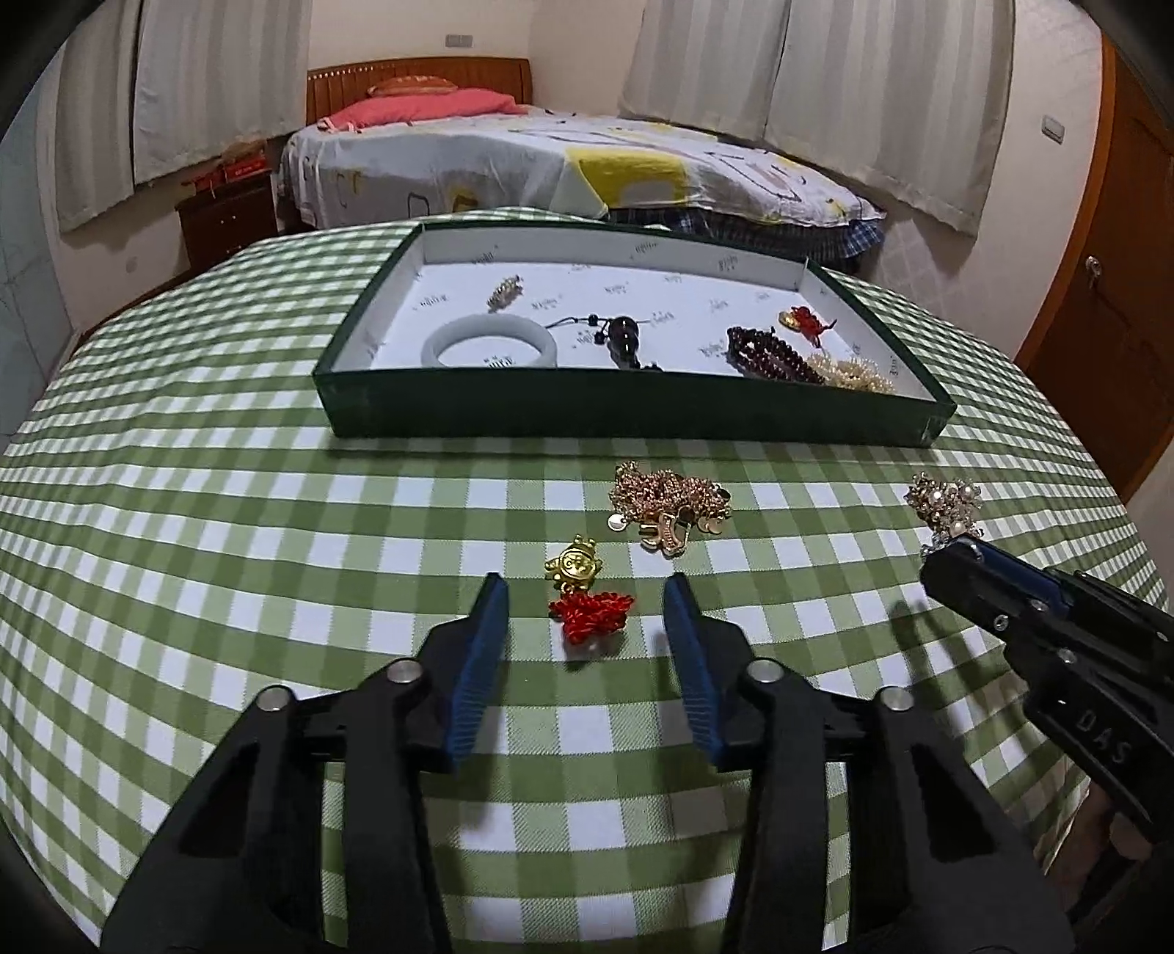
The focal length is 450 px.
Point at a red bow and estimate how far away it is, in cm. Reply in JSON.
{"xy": [588, 614], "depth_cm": 12.2}
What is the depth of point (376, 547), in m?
0.14
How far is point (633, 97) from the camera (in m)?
1.58
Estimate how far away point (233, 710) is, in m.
0.09
